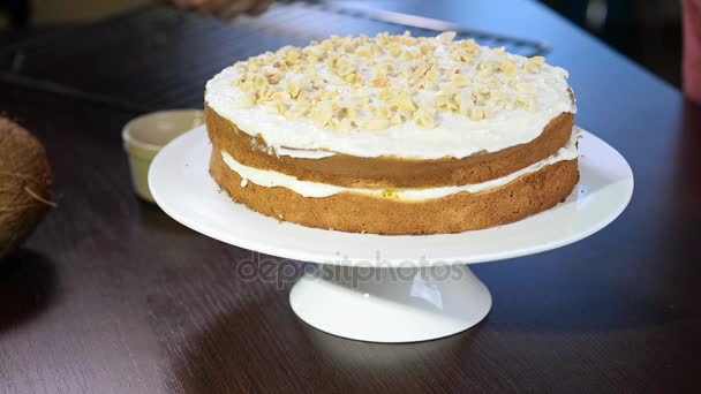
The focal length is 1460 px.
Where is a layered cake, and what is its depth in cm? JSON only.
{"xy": [392, 136], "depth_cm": 84.6}
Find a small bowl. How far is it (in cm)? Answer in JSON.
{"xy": [153, 141], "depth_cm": 114.0}
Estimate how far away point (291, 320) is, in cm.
93.4
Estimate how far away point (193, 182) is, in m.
0.922
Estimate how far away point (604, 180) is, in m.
0.910
